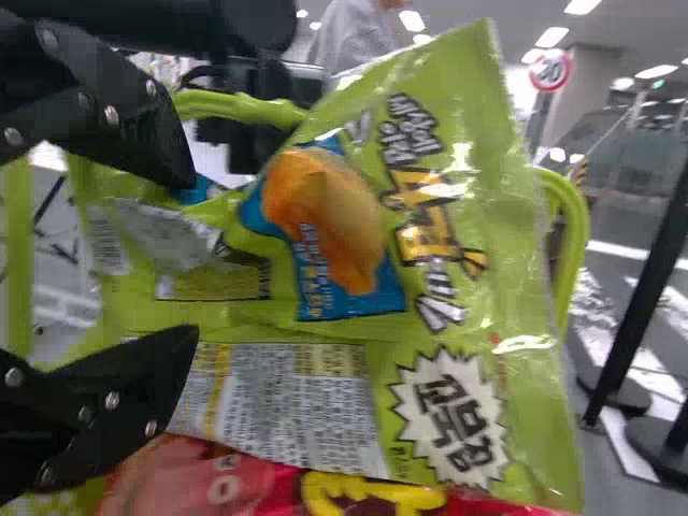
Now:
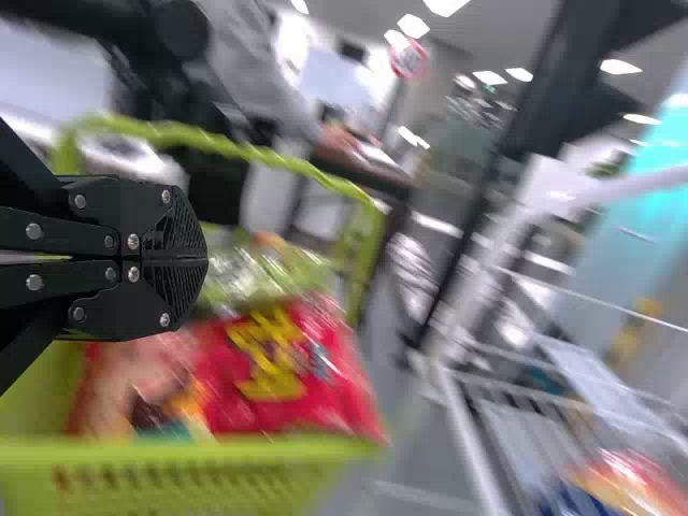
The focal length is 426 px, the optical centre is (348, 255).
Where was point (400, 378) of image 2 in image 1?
[586, 442]
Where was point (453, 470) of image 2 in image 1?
out of view
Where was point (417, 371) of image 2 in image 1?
[609, 433]
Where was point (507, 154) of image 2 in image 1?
out of view
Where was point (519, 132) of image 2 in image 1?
out of view
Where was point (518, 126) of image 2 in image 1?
out of view
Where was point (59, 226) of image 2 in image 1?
on the gripper
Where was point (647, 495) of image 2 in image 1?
out of view
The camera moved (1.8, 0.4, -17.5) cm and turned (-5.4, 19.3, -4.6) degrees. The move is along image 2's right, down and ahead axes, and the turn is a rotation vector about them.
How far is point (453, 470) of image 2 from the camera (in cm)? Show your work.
In image 1: out of view, so can't triangulate
Estimated depth ≈ 160.8 cm
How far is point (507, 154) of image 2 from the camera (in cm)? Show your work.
In image 1: out of view, so can't triangulate
Estimated depth ≈ 175.2 cm
